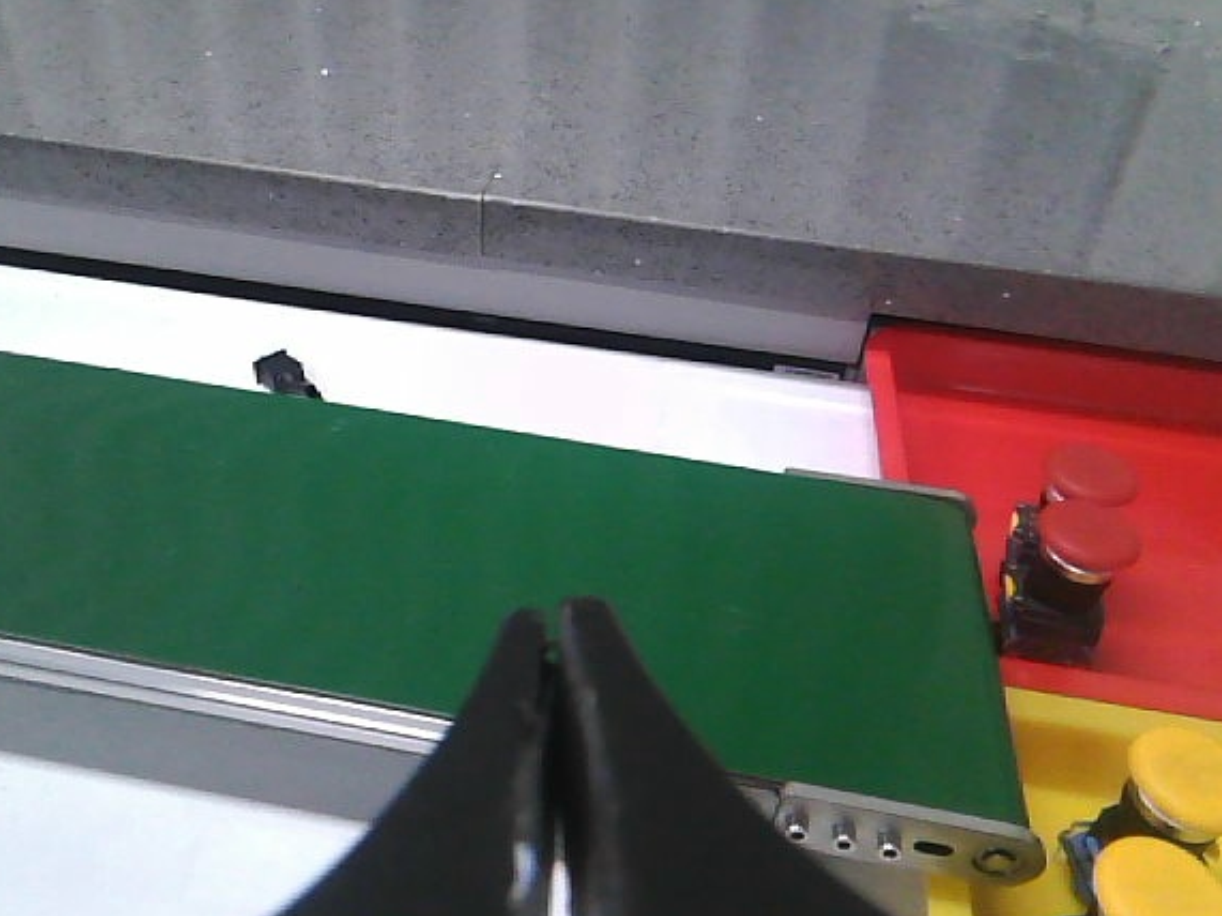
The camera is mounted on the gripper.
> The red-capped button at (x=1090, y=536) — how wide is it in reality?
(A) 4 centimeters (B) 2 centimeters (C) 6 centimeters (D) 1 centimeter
(A) 4 centimeters
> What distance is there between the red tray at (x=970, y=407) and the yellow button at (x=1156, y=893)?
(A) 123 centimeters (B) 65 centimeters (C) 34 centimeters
(C) 34 centimeters
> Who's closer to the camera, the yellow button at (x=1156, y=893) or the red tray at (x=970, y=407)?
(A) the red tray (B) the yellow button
(B) the yellow button
